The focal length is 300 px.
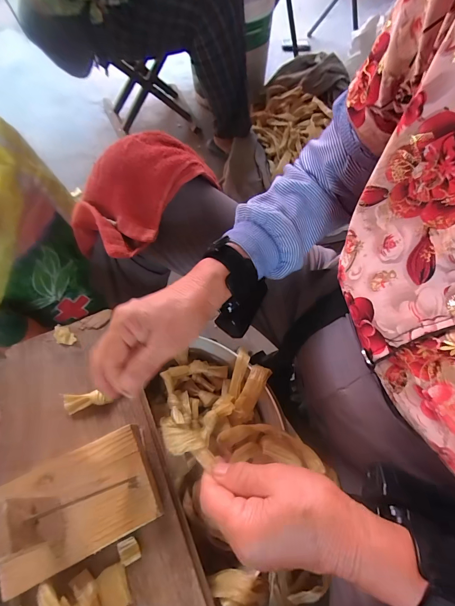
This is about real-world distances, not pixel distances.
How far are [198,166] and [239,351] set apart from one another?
0.23m

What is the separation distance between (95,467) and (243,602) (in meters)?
0.18

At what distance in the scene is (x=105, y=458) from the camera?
306 mm

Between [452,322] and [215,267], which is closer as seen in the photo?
[452,322]

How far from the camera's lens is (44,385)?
0.36 m

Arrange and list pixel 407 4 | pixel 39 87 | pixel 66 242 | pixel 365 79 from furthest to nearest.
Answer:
pixel 39 87, pixel 66 242, pixel 365 79, pixel 407 4

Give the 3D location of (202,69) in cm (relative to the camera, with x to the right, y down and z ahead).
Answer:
(-5.6, -51.8, 66.4)

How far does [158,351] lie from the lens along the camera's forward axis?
10.04 inches

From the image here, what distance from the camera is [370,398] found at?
0.898 ft

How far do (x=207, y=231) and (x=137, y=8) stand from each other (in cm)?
57.2

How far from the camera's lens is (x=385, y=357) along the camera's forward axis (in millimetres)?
223

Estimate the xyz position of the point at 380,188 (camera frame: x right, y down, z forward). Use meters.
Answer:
(0.104, -0.078, 0.204)

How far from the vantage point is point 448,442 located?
0.19 meters

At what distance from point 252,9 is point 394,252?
79.1 cm

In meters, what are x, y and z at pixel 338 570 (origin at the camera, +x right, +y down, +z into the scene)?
(0.073, 0.176, 0.197)

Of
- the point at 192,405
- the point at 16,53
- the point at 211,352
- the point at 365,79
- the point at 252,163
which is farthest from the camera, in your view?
the point at 16,53

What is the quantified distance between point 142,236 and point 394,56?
0.901 ft

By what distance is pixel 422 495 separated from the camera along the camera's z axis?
0.803 ft

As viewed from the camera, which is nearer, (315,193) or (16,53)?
(315,193)

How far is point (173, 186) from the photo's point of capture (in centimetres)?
35.2

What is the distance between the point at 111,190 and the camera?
34.9cm

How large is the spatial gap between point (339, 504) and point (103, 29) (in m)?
0.95

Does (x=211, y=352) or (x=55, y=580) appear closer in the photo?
(x=55, y=580)
